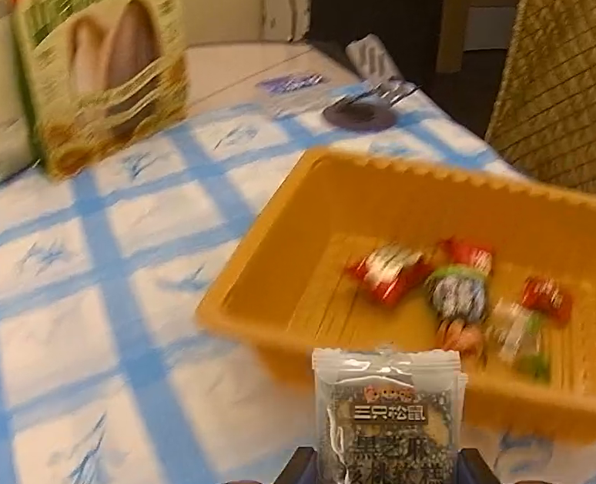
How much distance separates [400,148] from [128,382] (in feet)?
1.214

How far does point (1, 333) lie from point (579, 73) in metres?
0.889

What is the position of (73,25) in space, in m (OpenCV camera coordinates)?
(-0.220, -0.211, 0.499)

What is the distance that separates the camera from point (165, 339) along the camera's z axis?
382mm

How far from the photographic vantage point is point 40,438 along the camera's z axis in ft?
1.047

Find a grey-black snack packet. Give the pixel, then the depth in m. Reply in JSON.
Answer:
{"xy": [386, 449], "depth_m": 0.138}

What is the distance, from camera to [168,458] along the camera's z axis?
12.08 inches

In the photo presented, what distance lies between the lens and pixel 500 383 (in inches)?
10.26

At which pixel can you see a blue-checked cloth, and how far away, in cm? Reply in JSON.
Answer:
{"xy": [20, 326], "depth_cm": 40.0}

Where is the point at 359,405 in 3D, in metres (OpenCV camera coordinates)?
(0.016, 0.043, 0.145)

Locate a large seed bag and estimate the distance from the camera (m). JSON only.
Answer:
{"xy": [105, 41], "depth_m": 0.534}

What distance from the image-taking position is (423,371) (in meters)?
0.149

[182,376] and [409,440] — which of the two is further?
[182,376]

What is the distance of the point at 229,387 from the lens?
0.348 meters

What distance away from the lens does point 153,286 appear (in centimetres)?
42.7

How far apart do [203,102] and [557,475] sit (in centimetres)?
58.4

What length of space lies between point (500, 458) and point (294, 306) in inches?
6.87

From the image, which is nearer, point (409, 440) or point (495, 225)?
point (409, 440)

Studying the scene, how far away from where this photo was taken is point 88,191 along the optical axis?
1.795 feet

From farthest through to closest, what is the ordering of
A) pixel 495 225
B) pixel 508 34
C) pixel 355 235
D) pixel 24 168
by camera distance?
pixel 508 34 → pixel 24 168 → pixel 355 235 → pixel 495 225
